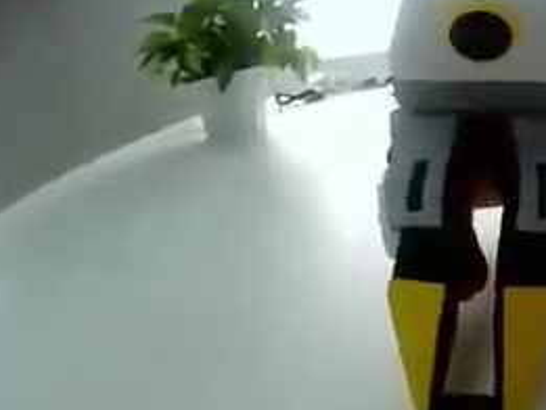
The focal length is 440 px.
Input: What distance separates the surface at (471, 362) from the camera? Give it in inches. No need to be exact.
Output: 6 in
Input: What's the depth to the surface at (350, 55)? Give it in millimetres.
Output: 2155 mm
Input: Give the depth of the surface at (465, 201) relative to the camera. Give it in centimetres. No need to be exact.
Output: 17 cm
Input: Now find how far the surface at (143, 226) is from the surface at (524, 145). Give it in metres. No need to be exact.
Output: 0.36 m
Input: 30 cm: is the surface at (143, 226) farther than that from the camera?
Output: Yes
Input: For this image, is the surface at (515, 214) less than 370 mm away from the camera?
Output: Yes
